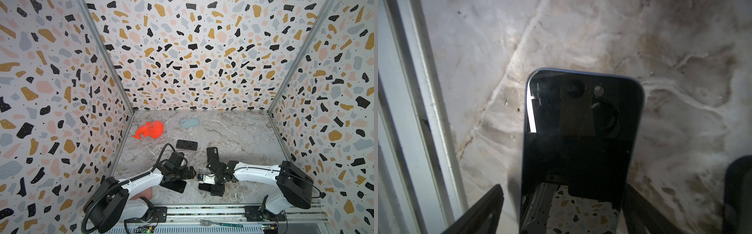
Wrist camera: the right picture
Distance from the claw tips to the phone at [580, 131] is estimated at 4 centimetres.
